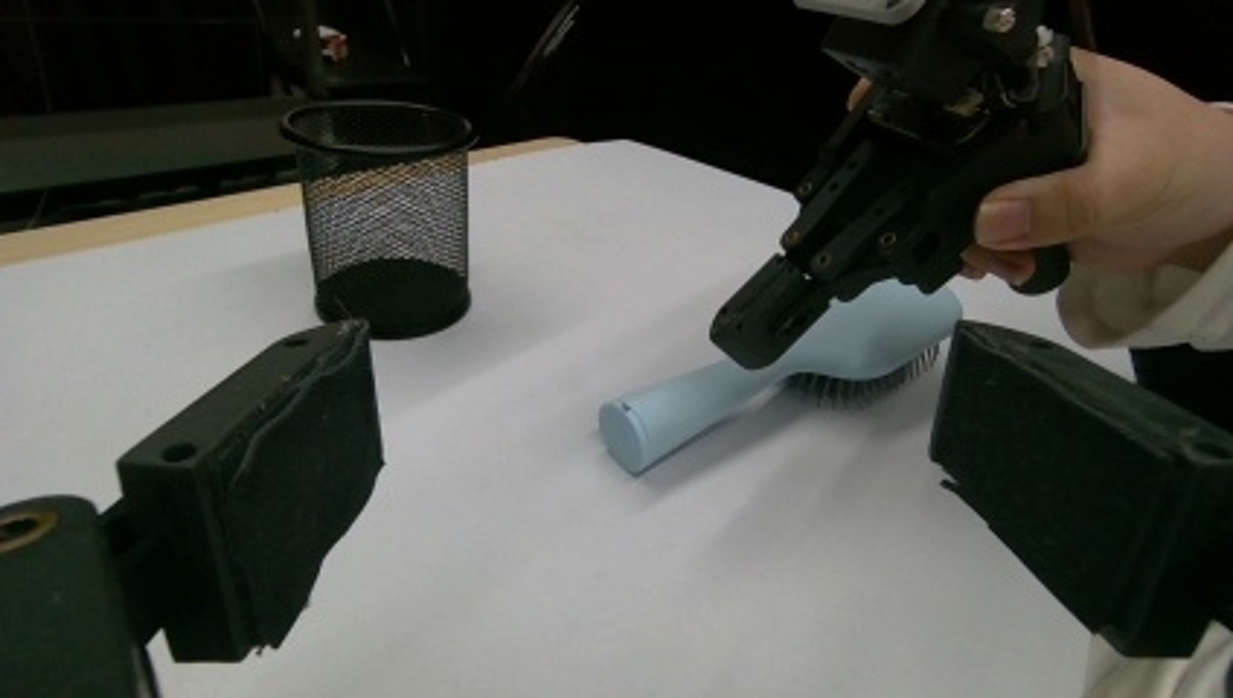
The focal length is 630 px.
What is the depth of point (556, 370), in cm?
32.2
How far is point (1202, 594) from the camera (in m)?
0.065
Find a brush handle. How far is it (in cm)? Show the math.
Pixel: (655, 417)
Edge pixels: (672, 379), (703, 428)
Apparent span = √((703 - 672)² + (428 - 379)²) = 58 px
Actual span ≈ 2.5 cm
Distance from the camera = focal length × actual span / apparent span = 630 × 2.5 / 58 = 27.2 cm
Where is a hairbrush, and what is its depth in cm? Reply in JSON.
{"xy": [868, 347], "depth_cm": 30.6}
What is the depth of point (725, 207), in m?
0.558
